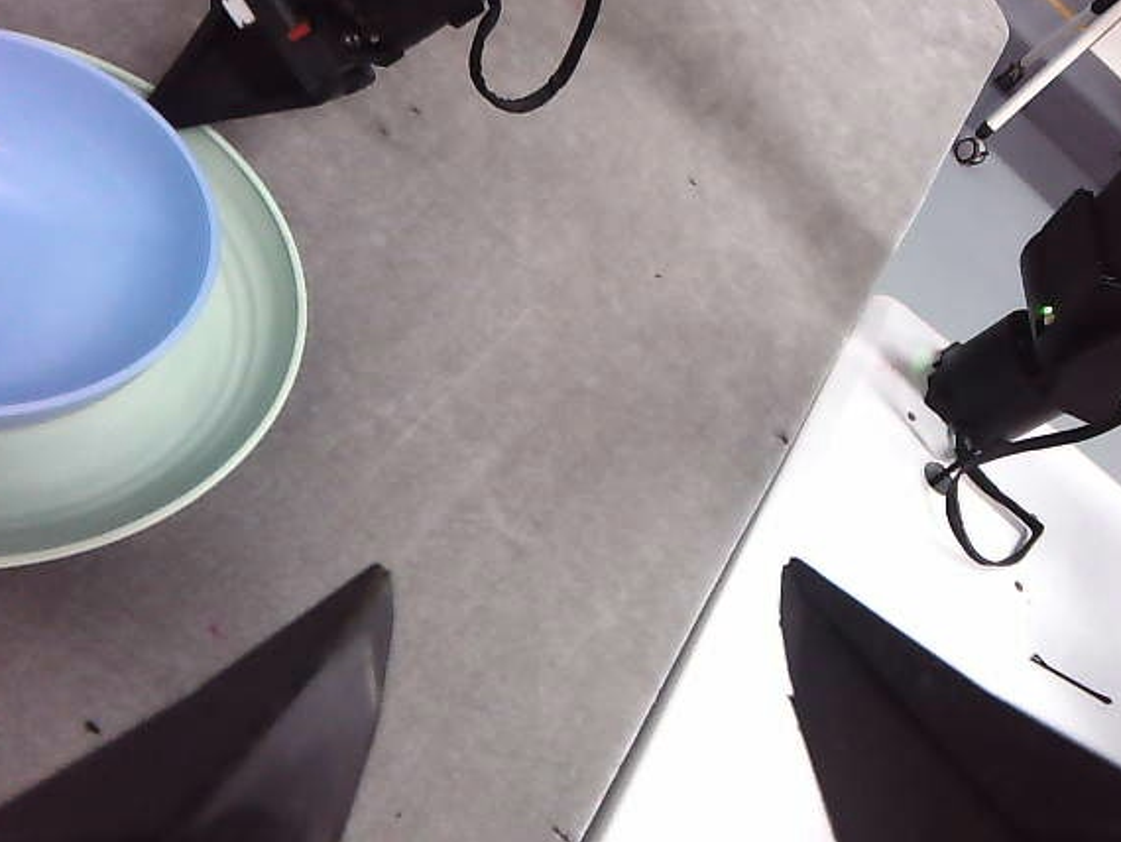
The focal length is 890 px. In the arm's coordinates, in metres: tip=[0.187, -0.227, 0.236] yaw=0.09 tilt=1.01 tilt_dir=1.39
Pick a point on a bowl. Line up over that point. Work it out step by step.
Bowl: at (54, 237)
Going straight down, the gripper lands at: (328, 815)
Offset right in the image ~ -0.126 m
Offset up in the image ~ 0.169 m
Image right, in the arm's axes = (cos(yaw), sin(yaw)) = (cos(0.09), sin(0.09)) = (0.996, 0.090)
Image up, in the arm's axes = (-sin(yaw), cos(yaw)) = (-0.090, 0.996)
Move = offset right * image right + offset up * image up = -0.126 * (0.996, 0.090) + 0.169 * (-0.090, 0.996) = (-0.141, 0.157) m
New position = tip + move = (0.187, -0.227) + (-0.141, 0.157) = (0.046, -0.070) m
Distance to move = sqrt((-0.141)**2 + 0.157**2) = 0.211 m
Lined up before the move (within 0.02 m)? 0.211 >= 0.02, so no
